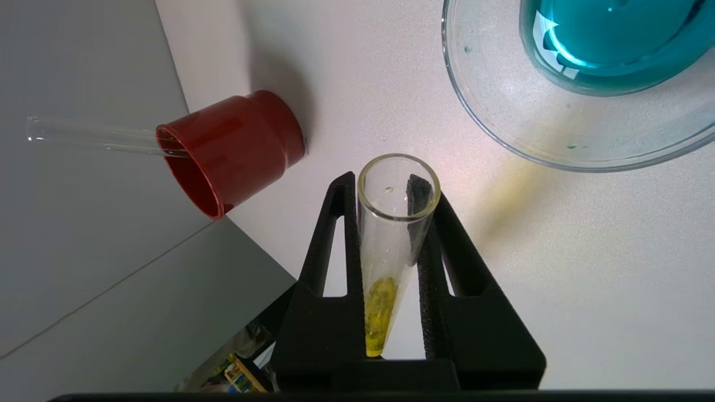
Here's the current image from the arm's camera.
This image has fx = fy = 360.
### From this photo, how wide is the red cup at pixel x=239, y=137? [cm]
Around 7.4 centimetres across.

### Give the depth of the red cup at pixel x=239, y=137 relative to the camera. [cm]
It's about 26.5 centimetres away.

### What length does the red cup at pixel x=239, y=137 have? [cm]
It's about 11.5 centimetres long.

